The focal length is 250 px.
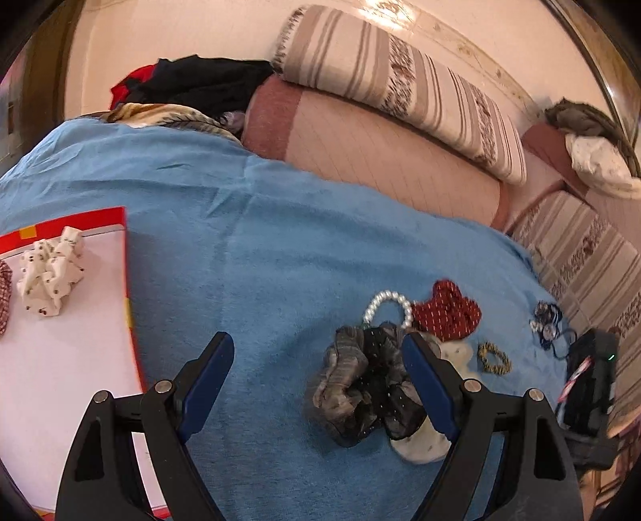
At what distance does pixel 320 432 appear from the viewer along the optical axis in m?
0.15

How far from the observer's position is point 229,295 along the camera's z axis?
0.665ft

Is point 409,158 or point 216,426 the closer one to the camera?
point 216,426

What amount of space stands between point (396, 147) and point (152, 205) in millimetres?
484

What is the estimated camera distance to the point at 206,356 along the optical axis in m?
0.09

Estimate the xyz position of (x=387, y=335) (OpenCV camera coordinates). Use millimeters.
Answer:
(50, 49, 172)

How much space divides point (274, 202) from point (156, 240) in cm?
15.3

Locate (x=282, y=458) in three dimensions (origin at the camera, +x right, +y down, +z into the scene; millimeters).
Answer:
(-24, 125, 125)

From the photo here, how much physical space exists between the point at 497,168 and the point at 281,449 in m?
0.71

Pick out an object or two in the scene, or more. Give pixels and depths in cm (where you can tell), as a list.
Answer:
- blue blanket (261,249): 25.6 cm
- white spotted scrunchie (50,277)
- red-rimmed box (72,361)
- pearl bracelet (387,307)
- grey-black scrunchie (361,385): 14.6 cm
- red dotted scrunchie (449,311): 23.8 cm

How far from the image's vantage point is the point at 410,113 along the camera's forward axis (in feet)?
1.33

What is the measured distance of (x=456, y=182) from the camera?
0.53 m

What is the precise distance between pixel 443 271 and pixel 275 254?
257 millimetres

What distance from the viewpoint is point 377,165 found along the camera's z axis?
0.50 m

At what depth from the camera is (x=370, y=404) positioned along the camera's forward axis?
0.456 feet

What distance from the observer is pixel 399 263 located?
0.32m

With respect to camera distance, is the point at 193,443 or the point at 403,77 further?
the point at 403,77

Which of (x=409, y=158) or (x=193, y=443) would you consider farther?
(x=409, y=158)
